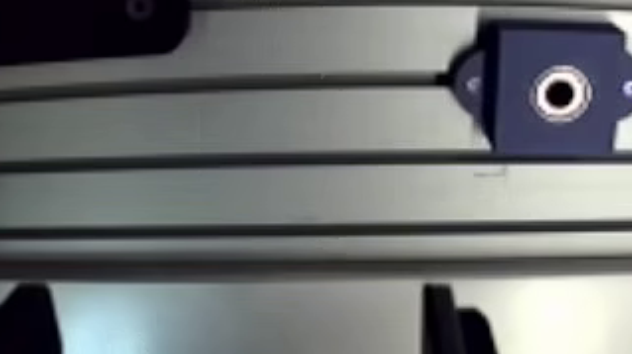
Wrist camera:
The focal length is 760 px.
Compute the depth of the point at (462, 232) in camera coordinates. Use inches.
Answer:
It's roughly 19.2 inches from the lens.
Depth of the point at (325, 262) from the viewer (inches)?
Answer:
Approximately 19.7 inches.
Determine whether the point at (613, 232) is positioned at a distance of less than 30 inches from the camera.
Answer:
Yes
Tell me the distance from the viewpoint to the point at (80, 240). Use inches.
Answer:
It's roughly 19.8 inches from the lens.
